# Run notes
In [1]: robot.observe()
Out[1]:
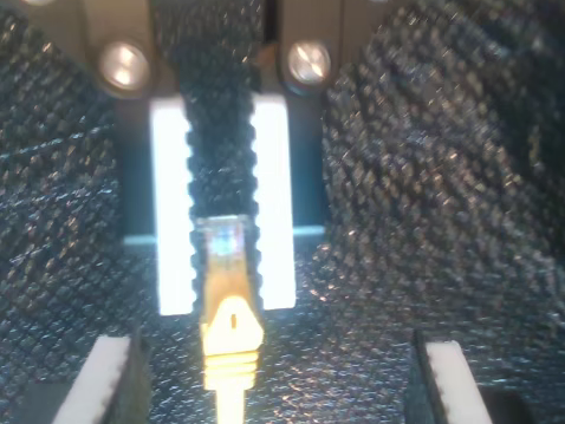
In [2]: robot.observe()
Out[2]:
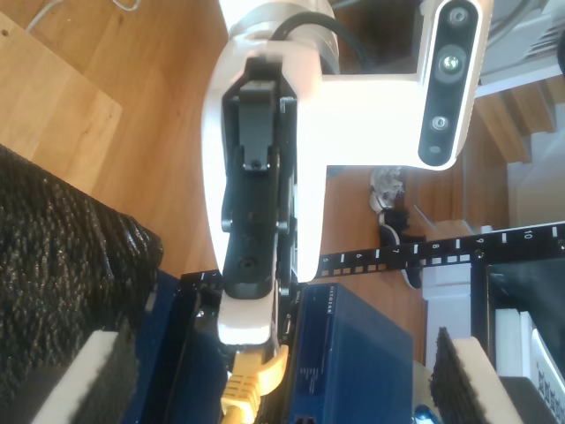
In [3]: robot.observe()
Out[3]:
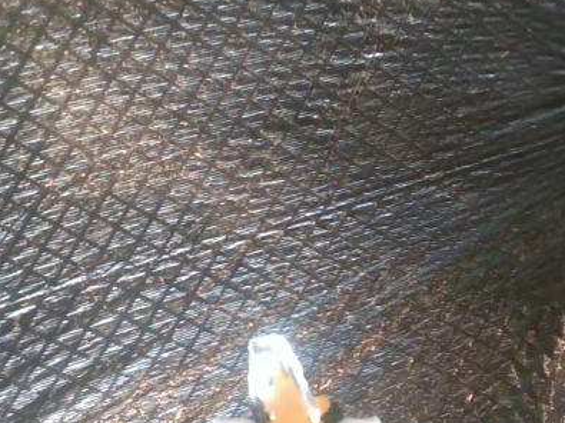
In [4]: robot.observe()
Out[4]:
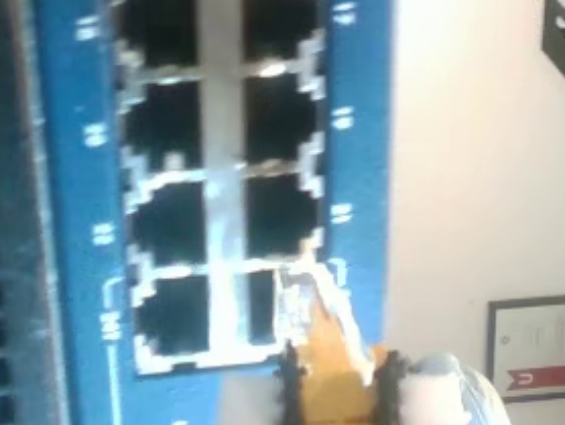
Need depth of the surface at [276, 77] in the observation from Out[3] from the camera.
31.9 cm
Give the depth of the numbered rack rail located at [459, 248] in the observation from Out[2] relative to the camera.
54.5 cm
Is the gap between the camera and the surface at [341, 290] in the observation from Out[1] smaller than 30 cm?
no
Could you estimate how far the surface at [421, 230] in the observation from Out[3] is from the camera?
33.8 cm
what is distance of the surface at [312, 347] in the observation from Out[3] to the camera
33.1 cm
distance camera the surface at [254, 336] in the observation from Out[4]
17.3 cm
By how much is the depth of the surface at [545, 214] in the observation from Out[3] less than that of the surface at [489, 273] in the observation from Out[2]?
17.2 cm
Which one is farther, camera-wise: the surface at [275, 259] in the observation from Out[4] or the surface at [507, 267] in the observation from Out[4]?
the surface at [507, 267] in the observation from Out[4]
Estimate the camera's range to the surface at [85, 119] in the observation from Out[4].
15.4 cm
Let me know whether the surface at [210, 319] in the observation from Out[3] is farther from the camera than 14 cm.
yes
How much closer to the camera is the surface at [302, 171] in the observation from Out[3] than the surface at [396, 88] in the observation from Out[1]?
14.7 cm
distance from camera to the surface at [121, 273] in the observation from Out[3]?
31.1 cm
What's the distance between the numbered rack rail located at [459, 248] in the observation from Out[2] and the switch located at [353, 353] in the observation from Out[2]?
17.3 cm
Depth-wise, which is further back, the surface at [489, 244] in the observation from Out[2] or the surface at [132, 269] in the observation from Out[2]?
the surface at [132, 269] in the observation from Out[2]
